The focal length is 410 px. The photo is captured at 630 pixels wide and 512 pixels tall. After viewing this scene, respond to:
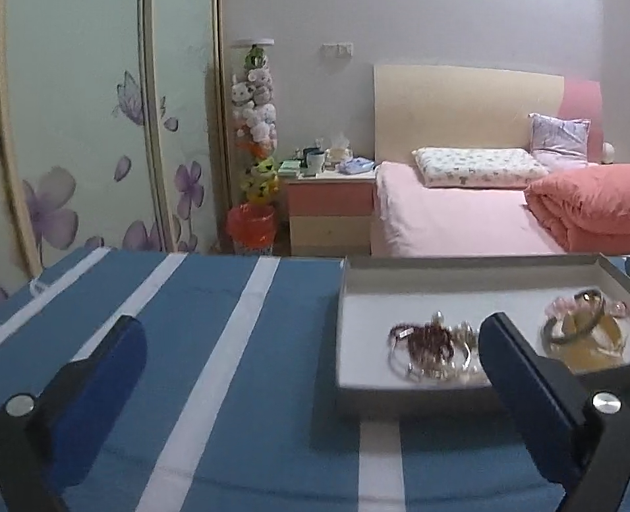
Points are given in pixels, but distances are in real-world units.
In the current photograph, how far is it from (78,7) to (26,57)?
0.29 meters

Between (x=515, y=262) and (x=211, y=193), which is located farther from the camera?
(x=211, y=193)

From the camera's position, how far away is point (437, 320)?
1.214ft

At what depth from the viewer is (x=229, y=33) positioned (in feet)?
6.73

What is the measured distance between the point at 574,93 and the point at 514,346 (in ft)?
8.41

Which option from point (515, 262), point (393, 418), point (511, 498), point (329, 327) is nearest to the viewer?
point (511, 498)

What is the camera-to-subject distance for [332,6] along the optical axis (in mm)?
1948

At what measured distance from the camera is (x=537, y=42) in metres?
1.89

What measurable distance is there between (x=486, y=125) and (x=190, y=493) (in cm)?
230.0

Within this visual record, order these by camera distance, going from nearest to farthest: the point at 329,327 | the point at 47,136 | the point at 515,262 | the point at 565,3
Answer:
the point at 329,327
the point at 515,262
the point at 47,136
the point at 565,3

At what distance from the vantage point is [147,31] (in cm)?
127.8

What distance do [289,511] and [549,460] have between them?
0.19 meters

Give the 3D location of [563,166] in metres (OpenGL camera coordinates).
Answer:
(1.306, 0.434, -1.803)

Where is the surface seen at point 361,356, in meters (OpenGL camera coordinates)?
(0.040, -0.087, -0.341)

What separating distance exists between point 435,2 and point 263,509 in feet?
7.84

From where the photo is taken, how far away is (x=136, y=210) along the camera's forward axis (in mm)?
1408

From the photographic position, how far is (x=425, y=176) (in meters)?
1.84

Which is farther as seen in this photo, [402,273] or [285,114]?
[285,114]

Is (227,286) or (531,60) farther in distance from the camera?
(531,60)

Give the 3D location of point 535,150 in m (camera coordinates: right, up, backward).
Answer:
(1.253, 0.565, -1.996)

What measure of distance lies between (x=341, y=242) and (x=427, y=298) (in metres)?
1.70

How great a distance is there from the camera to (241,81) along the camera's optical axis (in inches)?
78.24

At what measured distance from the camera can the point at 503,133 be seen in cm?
207.0
